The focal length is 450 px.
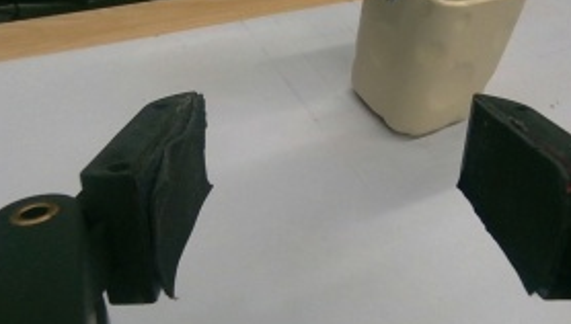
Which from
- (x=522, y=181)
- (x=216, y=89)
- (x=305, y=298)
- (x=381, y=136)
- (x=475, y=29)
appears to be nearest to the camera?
(x=522, y=181)

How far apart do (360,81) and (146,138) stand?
0.858 ft

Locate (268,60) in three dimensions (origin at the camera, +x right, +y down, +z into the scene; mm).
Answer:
(-14, -87, 380)

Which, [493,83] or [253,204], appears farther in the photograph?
[493,83]

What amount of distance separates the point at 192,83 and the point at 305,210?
148 millimetres

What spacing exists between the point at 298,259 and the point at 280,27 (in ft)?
0.808

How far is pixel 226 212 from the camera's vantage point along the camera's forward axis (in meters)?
0.270

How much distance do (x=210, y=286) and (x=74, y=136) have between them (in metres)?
0.149

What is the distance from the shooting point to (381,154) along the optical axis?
308mm

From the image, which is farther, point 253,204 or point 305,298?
point 253,204

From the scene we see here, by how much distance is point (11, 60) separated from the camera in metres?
0.362

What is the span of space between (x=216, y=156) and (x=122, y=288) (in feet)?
0.722

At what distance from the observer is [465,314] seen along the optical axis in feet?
0.756

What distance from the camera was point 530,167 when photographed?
83mm

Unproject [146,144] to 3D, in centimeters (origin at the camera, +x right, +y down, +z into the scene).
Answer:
(-2.6, -0.3, 8.6)

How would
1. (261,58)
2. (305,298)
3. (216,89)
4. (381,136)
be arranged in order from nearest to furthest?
(305,298)
(381,136)
(216,89)
(261,58)

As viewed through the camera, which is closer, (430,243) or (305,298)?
(305,298)

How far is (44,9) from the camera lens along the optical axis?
166.5cm

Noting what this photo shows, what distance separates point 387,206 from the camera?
10.93 inches

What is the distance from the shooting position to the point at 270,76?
36.4cm

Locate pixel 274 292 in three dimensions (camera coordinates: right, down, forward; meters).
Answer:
(-0.006, 0.069, 0.236)

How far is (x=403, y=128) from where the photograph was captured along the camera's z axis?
0.310 m

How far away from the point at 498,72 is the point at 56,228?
395 millimetres
